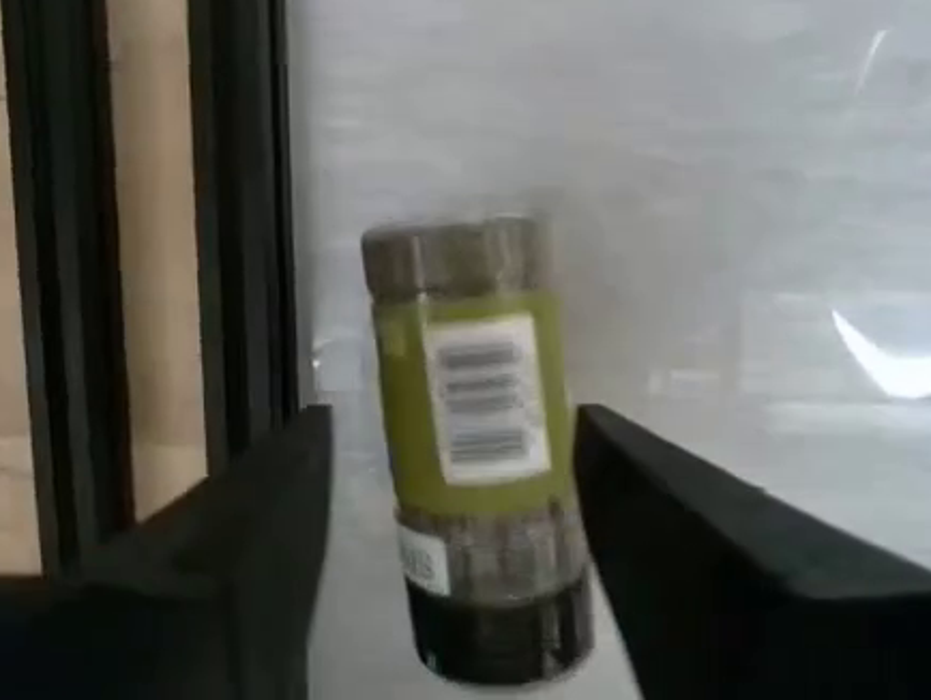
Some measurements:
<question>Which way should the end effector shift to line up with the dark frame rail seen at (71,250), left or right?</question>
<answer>Left.</answer>
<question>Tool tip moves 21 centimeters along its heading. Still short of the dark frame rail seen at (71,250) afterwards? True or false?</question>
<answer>False.</answer>
